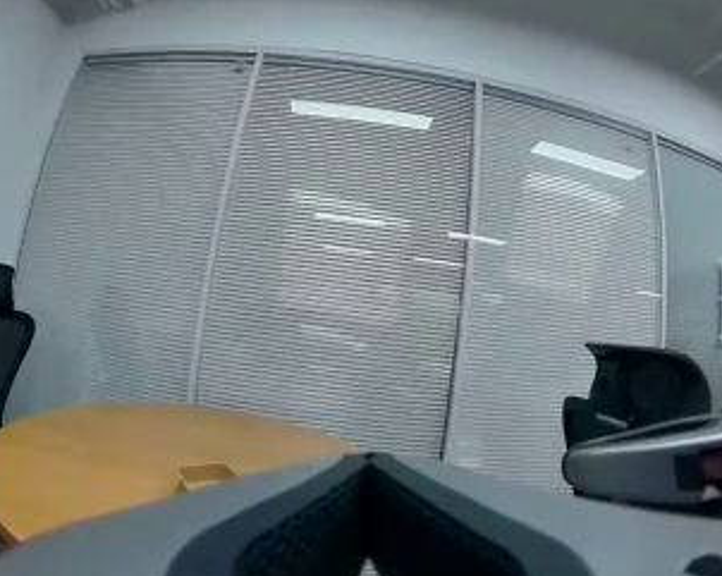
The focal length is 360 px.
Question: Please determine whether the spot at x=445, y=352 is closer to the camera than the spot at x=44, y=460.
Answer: no

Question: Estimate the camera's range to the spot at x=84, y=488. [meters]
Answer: 0.53

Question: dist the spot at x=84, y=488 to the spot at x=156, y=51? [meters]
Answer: 1.74

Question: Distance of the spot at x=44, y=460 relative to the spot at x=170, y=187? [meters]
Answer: 1.09

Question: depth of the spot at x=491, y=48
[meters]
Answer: 1.46

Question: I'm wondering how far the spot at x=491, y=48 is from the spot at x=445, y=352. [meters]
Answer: 1.41

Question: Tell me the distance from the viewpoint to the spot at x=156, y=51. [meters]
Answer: 1.35

